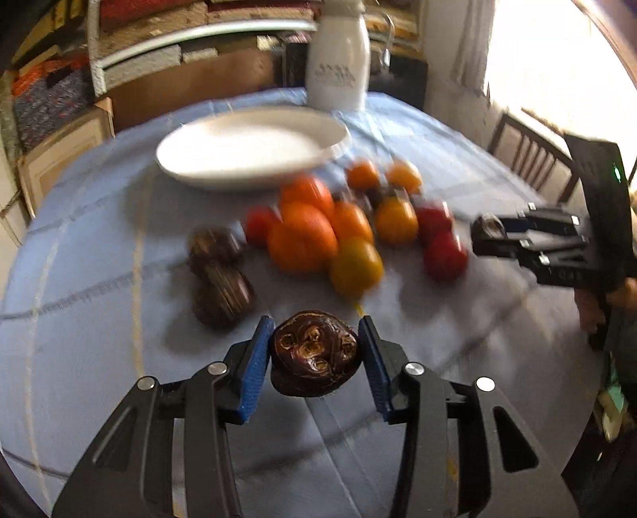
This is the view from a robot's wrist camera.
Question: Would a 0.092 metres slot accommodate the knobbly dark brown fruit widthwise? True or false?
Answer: True

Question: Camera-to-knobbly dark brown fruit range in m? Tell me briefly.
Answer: Somewhere near 0.097 metres.

